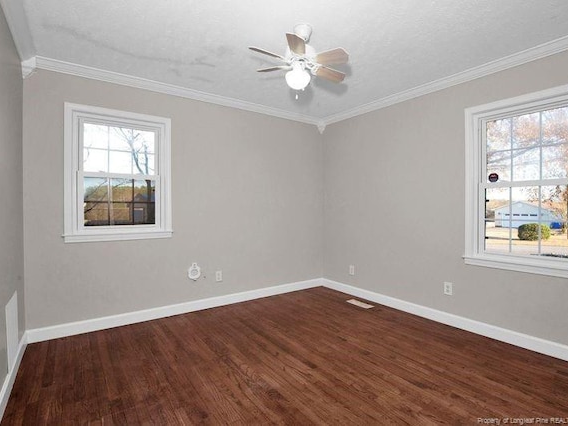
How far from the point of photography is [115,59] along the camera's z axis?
3.04m

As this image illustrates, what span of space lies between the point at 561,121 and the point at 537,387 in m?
2.21

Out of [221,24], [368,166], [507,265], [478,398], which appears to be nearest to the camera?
[478,398]

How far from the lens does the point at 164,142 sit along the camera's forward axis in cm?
370

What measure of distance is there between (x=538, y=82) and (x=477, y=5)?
3.65 ft

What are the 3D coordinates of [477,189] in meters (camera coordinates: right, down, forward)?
(2.00, -0.24, 3.18)

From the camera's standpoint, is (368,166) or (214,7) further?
(368,166)

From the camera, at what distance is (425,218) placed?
3.60 meters

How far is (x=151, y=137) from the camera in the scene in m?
3.72

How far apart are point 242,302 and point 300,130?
2.66 m

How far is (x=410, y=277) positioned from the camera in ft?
12.3

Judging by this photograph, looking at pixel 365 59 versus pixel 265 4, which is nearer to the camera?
pixel 265 4

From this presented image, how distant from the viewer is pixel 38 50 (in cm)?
289

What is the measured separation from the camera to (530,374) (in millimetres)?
2338

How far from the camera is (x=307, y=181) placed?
16.1 feet

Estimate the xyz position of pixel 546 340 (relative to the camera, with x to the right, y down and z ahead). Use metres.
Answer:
(2.30, 1.11, 2.67)

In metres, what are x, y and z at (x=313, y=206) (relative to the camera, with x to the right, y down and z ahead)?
(0.47, -0.10, 4.96)

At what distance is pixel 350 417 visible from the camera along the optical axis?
1.92m

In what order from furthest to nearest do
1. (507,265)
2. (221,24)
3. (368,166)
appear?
(368,166) → (507,265) → (221,24)

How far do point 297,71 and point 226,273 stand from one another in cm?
274

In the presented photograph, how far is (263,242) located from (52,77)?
2.94 metres

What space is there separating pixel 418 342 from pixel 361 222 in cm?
182

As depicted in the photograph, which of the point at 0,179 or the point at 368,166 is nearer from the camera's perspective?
the point at 0,179
